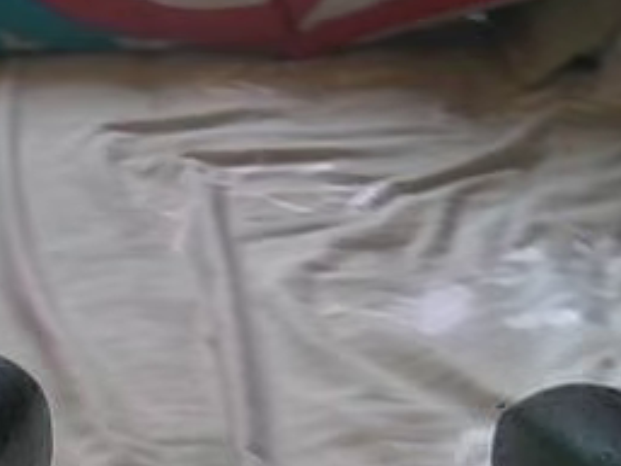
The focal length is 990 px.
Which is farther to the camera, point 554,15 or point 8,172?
point 554,15

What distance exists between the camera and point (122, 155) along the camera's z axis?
2.731 ft

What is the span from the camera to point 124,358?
1.971 ft

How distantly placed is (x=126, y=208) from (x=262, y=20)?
0.287 m

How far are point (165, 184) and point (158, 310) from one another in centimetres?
17.1

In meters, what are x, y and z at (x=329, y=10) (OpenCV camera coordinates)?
(0.014, -0.204, 0.952)

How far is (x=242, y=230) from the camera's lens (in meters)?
0.738

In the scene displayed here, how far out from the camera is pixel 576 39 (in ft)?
3.055

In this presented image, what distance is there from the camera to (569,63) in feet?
3.092

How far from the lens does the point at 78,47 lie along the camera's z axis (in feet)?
3.292

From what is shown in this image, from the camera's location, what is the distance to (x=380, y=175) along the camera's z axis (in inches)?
31.88

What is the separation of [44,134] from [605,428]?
831mm

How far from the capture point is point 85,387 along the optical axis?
0.575 metres

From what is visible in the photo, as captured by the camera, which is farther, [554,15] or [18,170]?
[554,15]

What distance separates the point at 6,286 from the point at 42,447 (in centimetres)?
60.0

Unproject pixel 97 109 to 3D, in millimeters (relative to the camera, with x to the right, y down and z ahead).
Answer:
(-199, -112, 906)

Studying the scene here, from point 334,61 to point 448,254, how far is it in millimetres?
333

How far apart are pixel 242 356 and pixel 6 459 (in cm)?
52.8

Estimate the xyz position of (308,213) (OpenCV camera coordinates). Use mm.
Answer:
(-4, -12, 761)

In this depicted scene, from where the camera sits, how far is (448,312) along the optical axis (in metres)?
0.652
